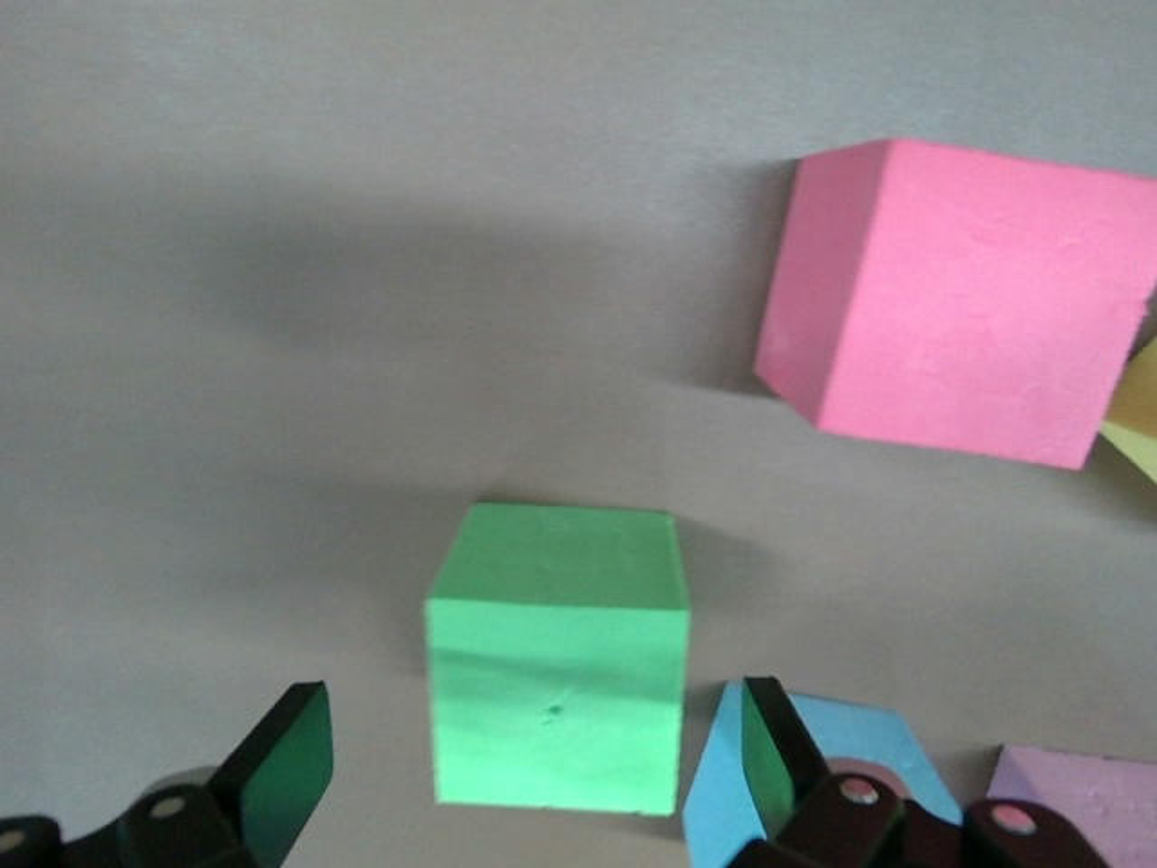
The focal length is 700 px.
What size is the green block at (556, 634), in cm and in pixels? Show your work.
Real span ≈ 8.2 cm
Edge pixels: (547, 808), (564, 506)
Span in the image = √((564 - 547)² + (808 - 506)²) = 302 px
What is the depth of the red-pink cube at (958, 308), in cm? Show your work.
Real span ≈ 5.9 cm
Edge pixels: (936, 447), (983, 152)
Span in the image = √((983 - 936)² + (447 - 152)²) = 299 px
Distance = focal length × real span / span in the image = 700 × 5.9 / 299 = 13.8 cm
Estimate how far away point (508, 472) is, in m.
0.214
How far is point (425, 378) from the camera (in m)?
0.206
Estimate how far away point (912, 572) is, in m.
0.219
